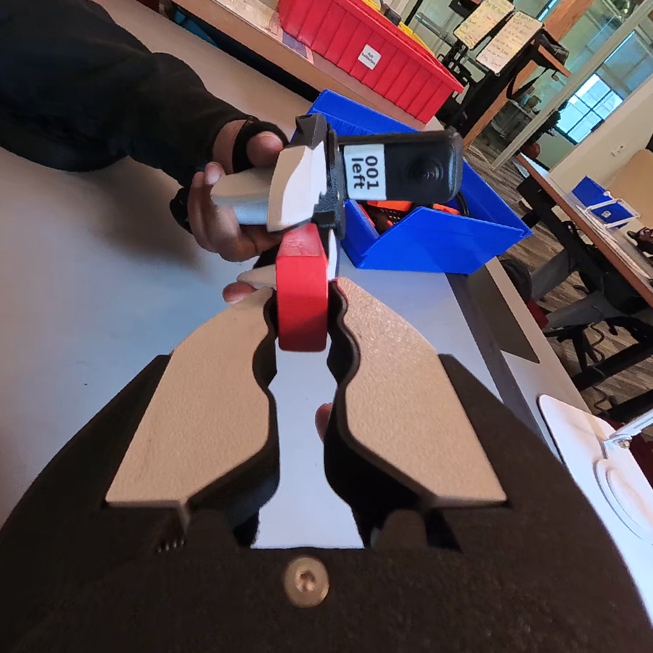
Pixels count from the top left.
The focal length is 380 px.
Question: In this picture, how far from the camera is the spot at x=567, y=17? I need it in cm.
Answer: approx. 355.6cm

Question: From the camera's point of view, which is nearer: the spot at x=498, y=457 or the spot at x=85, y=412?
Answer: the spot at x=498, y=457

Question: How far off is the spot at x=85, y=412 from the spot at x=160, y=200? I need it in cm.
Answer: approx. 20.8cm

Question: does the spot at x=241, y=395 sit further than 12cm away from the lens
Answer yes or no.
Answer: no

